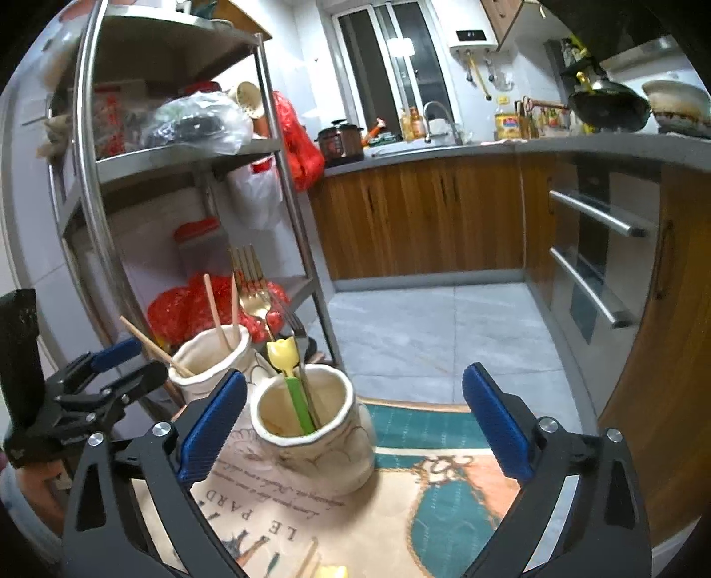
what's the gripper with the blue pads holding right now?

Nothing is gripped between the blue pads.

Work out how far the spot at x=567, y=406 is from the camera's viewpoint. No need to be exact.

~0.64 m

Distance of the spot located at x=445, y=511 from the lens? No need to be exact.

~0.16 m

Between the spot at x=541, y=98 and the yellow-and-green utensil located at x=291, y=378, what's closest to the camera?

the yellow-and-green utensil located at x=291, y=378

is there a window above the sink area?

Yes, at the back.

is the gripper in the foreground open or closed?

It's open, with its two jaws spread wide apart.

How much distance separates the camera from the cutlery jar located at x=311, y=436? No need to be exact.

~0.15 m

